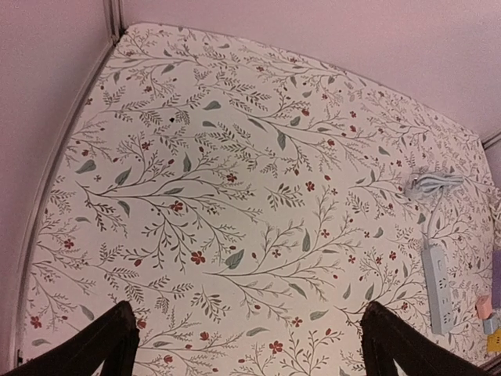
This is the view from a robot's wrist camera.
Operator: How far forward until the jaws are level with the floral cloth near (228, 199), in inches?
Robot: 10.8 in
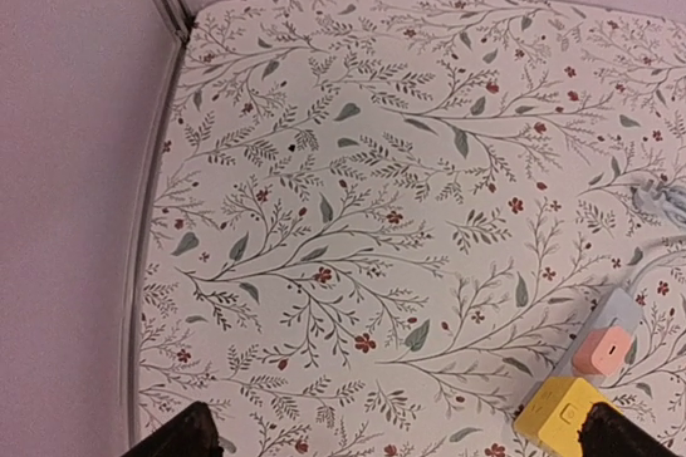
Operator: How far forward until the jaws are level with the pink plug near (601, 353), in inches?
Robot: 7.1 in
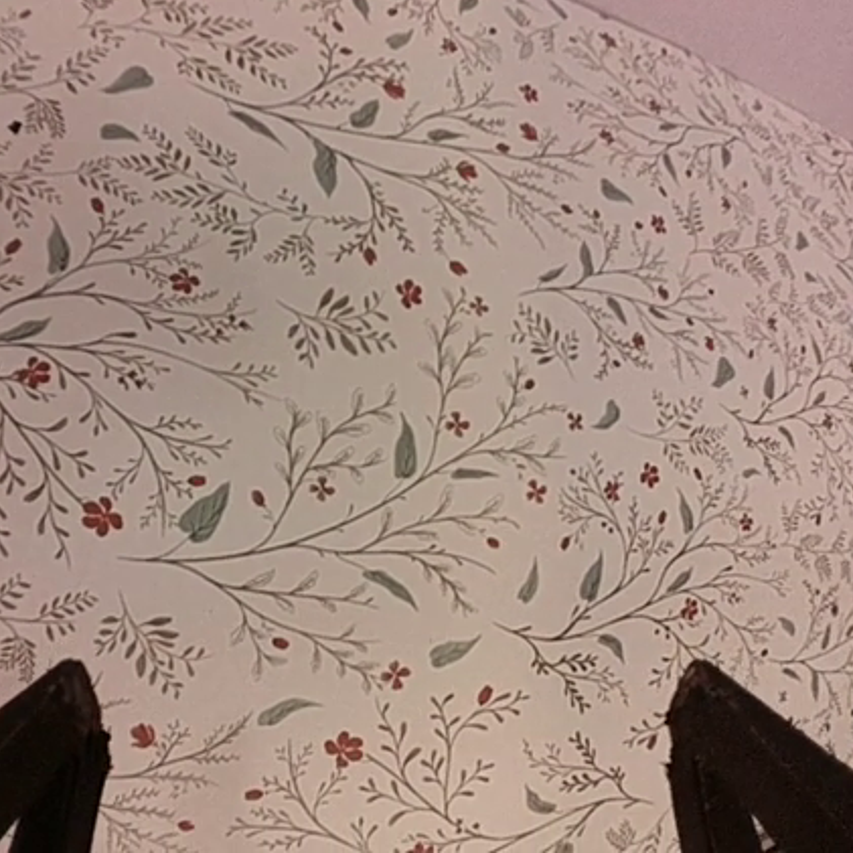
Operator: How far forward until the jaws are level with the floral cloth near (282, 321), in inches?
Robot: 10.7 in
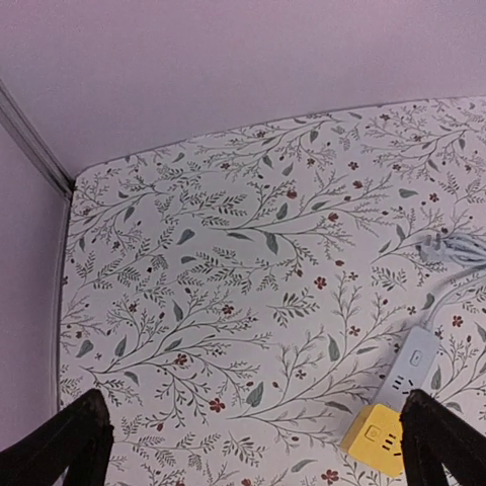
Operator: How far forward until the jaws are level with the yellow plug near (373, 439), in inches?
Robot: 4.2 in
